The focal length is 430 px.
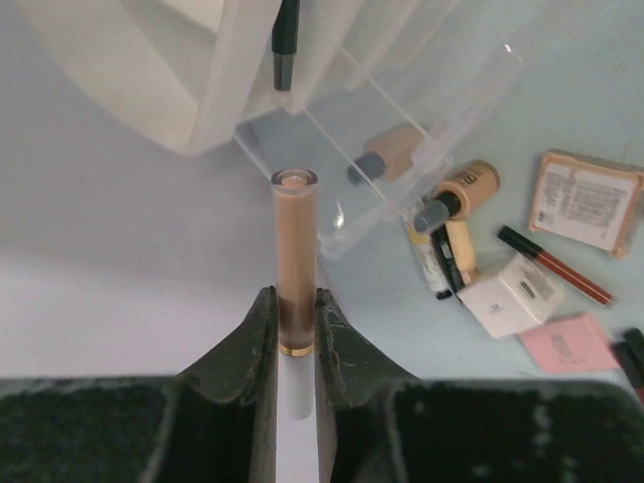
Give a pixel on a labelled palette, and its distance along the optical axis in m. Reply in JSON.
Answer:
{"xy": [587, 201], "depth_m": 0.328}

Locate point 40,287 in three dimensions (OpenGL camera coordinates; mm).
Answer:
(-317, -52, -470)

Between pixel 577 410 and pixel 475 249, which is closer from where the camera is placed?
pixel 577 410

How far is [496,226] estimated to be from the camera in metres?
0.407

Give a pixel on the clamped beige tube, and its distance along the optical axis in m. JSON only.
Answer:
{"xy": [294, 251], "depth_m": 0.124}

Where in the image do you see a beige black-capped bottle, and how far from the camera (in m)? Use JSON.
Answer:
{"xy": [464, 191], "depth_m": 0.355}

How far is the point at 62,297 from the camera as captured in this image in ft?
1.579

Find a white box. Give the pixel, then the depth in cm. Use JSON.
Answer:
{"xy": [512, 294], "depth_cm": 37.4}

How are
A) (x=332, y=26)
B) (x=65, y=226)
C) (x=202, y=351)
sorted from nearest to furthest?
(x=332, y=26), (x=65, y=226), (x=202, y=351)

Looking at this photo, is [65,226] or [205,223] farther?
[205,223]

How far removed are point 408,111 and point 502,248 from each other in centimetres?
15.7

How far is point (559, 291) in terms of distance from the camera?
1.262 ft

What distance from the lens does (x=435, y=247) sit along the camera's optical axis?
457mm

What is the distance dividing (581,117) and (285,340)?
0.288 m

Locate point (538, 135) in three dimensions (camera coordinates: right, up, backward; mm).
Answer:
(167, 82, -341)

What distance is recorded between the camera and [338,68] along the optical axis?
284mm

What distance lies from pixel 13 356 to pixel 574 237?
0.556m

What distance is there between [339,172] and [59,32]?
0.329 m

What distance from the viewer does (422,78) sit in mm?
391

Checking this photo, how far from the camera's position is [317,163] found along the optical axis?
55.5 cm

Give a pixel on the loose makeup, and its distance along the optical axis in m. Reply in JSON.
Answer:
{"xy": [497, 273], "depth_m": 0.381}

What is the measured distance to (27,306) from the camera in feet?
1.513
